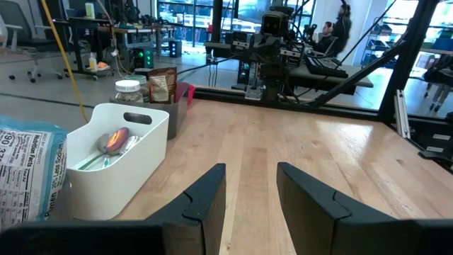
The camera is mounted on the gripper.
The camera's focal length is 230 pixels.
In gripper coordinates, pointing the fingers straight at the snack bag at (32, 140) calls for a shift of 18.3 cm to the left and 2.2 cm down.
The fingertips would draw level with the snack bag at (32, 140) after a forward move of 8.7 cm.
